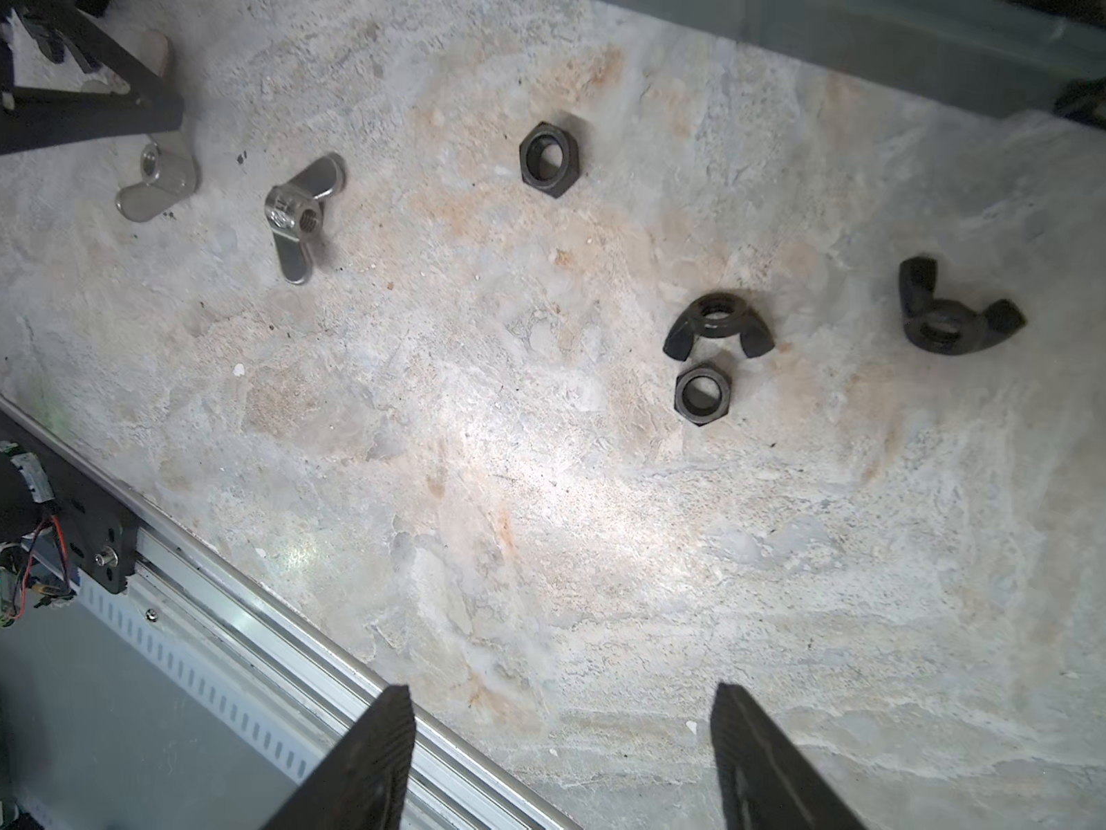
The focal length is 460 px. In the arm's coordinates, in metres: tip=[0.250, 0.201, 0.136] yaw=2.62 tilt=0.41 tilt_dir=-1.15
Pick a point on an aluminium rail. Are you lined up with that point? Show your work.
Aluminium rail: pixel (264, 597)
Going straight down, the gripper lands at: (648, 502)
Offset right in the image: about -0.252 m
Offset up in the image: about -0.091 m
Image right, in the arm's axes = (cos(yaw), sin(yaw)) = (cos(2.62), sin(2.62)) = (-0.867, 0.498)
Image up, in the arm's axes = (-sin(yaw), cos(yaw)) = (-0.498, -0.867)
Move = offset right * image right + offset up * image up = -0.252 * (-0.867, 0.498) + (-0.091) * (-0.498, -0.867) = (0.264, -0.047) m
Goal = tip + move = (0.250, 0.201) + (0.264, -0.047) = (0.514, 0.154) m
Length of the move = sqrt(0.264^2 + (-0.047)^2) = 0.268 m
Lined up (within 0.02 m)? 0.268 >= 0.02, so no
